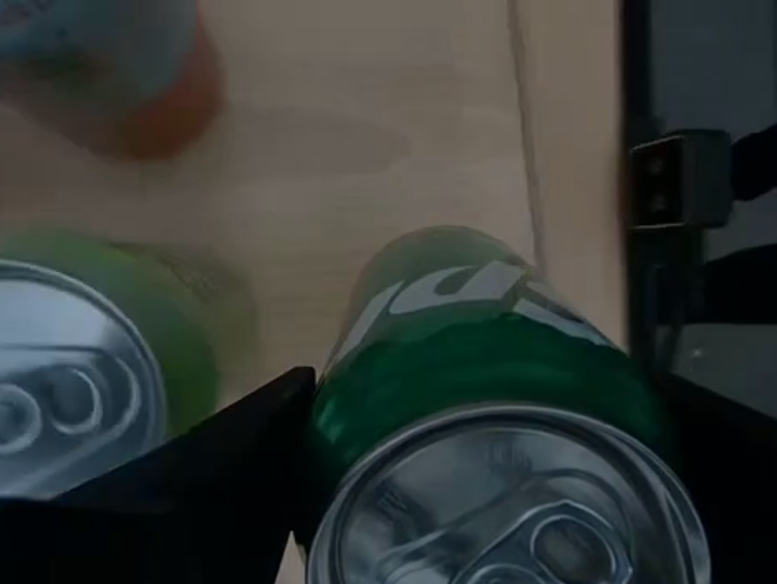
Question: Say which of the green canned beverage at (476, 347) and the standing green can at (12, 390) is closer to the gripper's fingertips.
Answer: Go with the green canned beverage.

